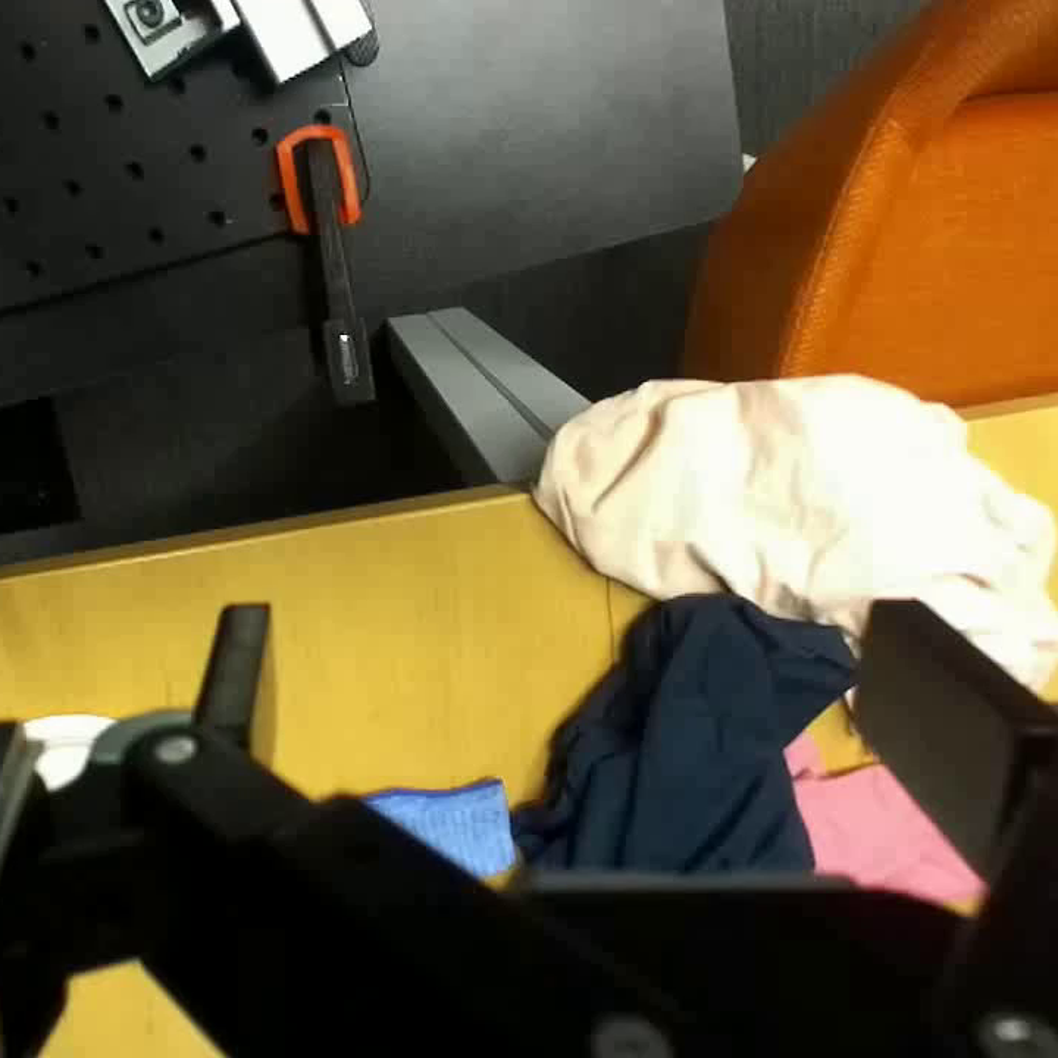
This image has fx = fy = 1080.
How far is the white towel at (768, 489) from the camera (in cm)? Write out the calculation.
Actual span ~ 31.8 cm
Endpoints: (556, 438), (1052, 559)
Apparent span = sqrt((1052 - 556)**2 + (559 - 438)**2) = 511 px
Distance from the camera = focal length * actual span / apparent span = 1080 * 31.8 / 511 = 67.2 cm
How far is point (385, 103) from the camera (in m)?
0.450
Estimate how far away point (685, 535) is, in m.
0.653
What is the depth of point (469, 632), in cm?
69.1
